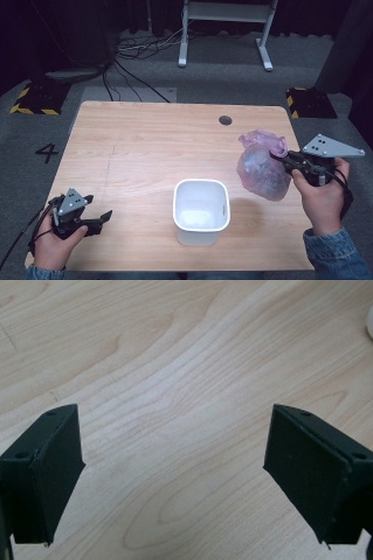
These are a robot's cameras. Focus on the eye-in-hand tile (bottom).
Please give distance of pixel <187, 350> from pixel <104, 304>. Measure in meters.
0.085 metres.
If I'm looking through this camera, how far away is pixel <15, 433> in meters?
0.161 metres.
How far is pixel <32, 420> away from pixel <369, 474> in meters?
0.168 metres.
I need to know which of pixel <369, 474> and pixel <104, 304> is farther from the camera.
Pixel <104, 304>.
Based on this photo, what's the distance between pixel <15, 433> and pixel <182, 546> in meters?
0.116 metres.
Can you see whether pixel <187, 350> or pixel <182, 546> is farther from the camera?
Pixel <187, 350>.
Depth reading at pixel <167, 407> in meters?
0.185 metres.
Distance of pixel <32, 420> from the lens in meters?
0.168 metres.
